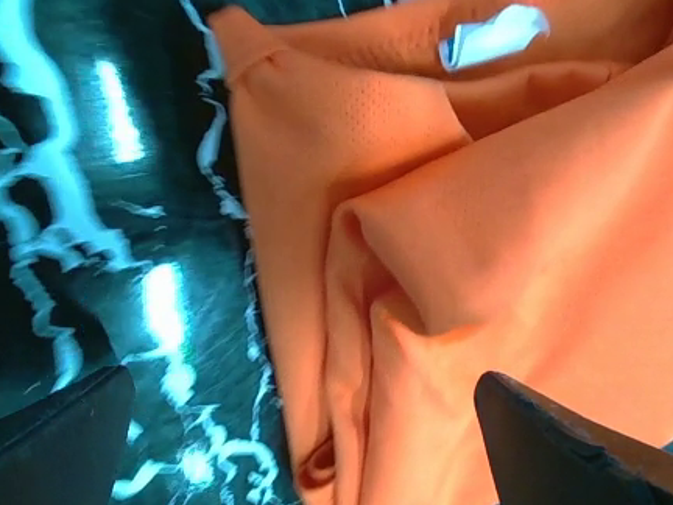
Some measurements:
**Tell which is farther away: pixel [485, 469] or pixel [42, 234].**
Pixel [485, 469]

**distance camera pixel [424, 226]**
~13.3 cm

**How far back from the lens is pixel [549, 420]?**
~10.9 cm

**Judging from the image, how far is pixel [485, 469] from pixel [549, 420]?**
~13.6 cm

**Range to pixel [517, 310]?**
~19.1 cm

**So is pixel [524, 317] further from the camera than 28 cm, would you say?**
No

